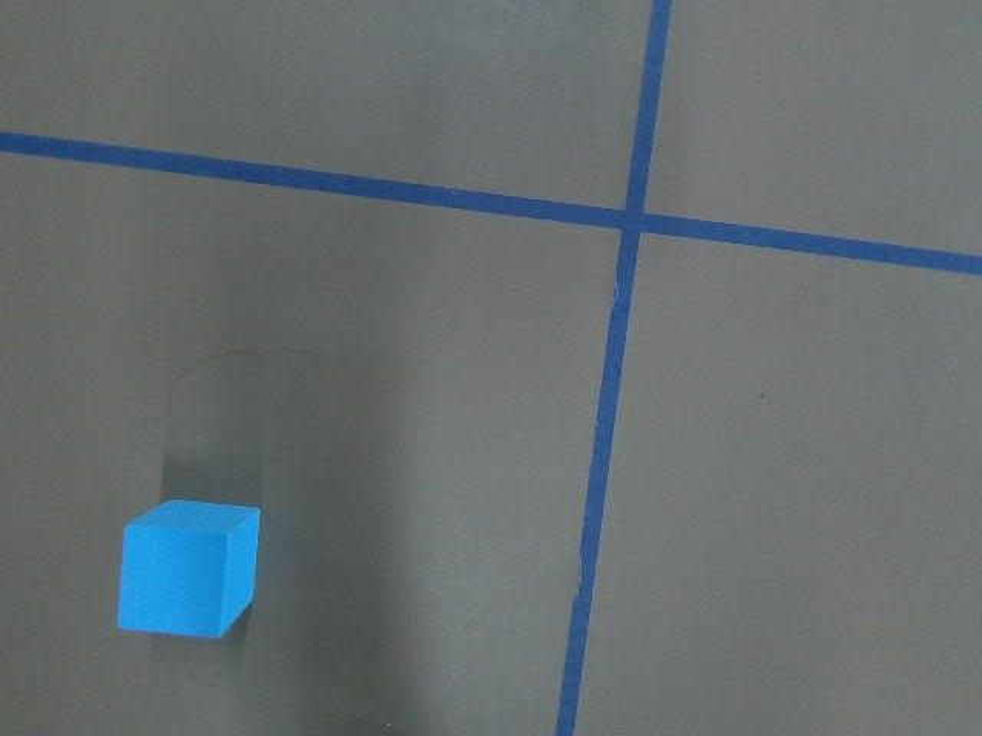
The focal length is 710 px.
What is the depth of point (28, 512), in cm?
37.5
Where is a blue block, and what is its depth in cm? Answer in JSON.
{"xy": [189, 551], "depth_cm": 32.9}
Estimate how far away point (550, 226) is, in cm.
37.4
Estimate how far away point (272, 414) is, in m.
0.376
